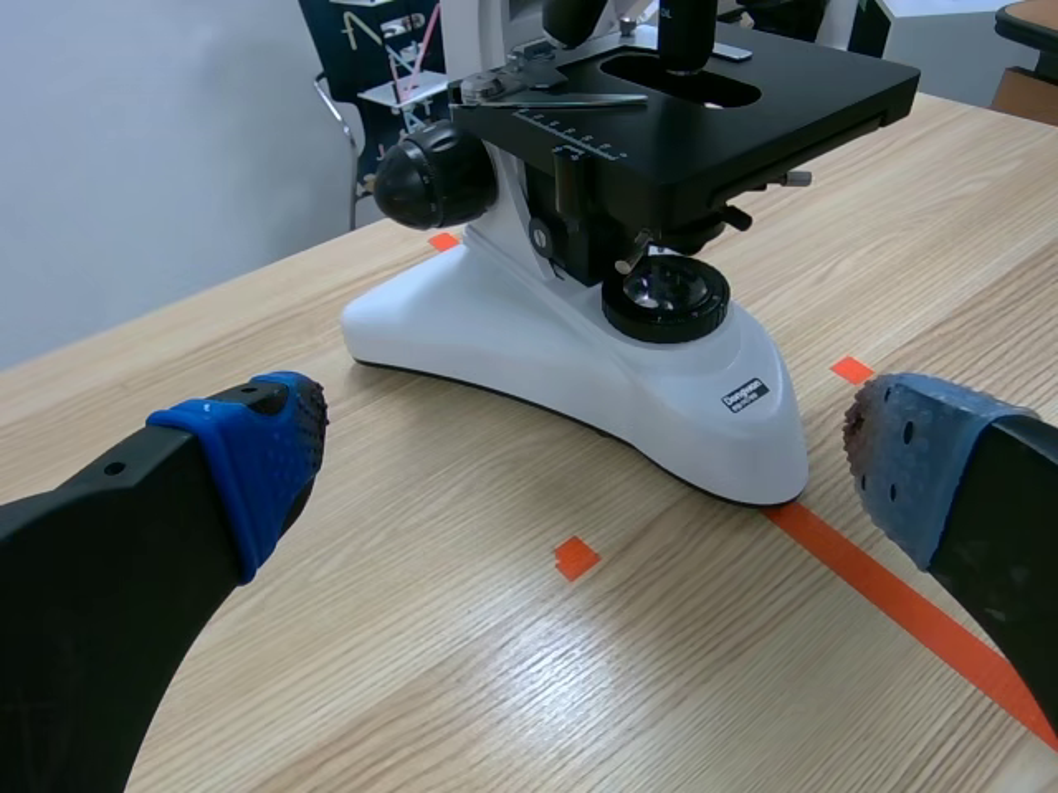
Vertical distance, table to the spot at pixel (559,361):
0.054m.
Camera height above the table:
0.280m.
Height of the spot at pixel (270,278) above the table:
0.000m.
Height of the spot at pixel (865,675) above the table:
0.000m.
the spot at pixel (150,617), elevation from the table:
0.212m.
